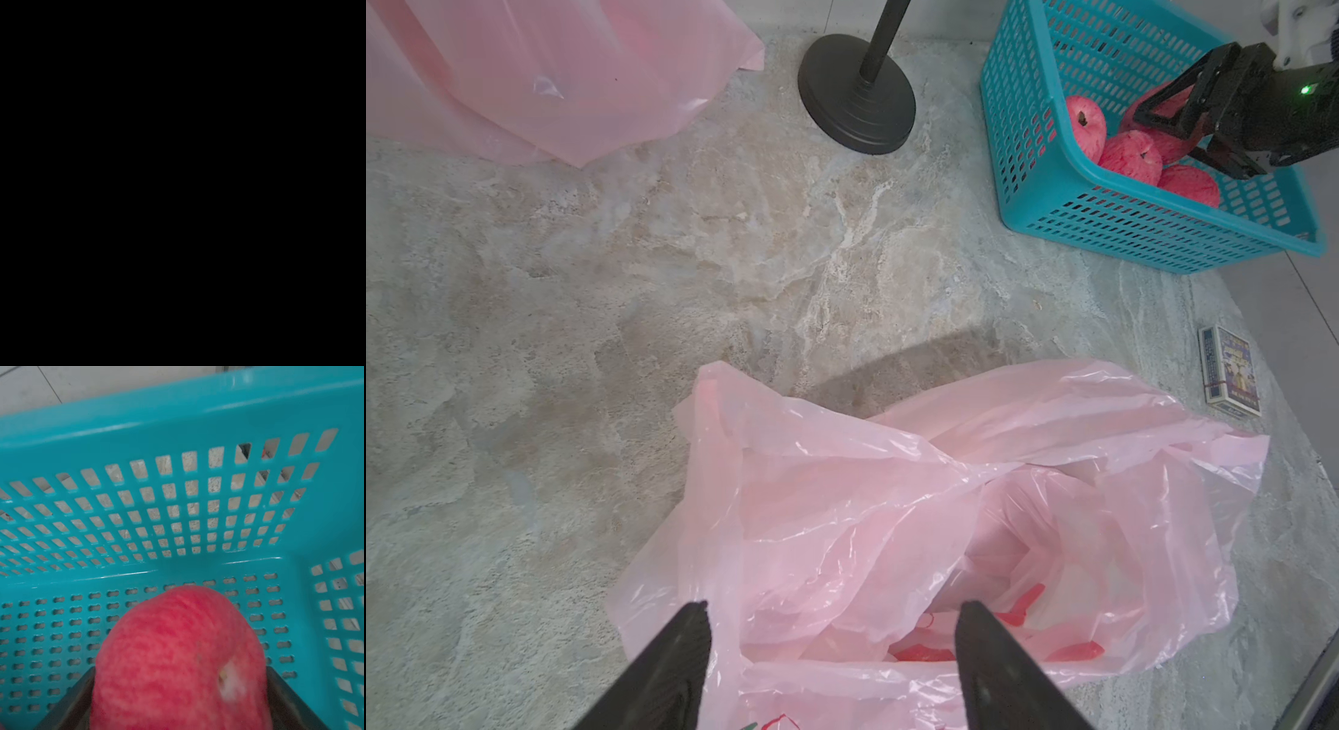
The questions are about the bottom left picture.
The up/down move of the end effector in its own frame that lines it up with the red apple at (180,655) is 3.1 cm up.
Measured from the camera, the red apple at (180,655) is 6.7 cm away.
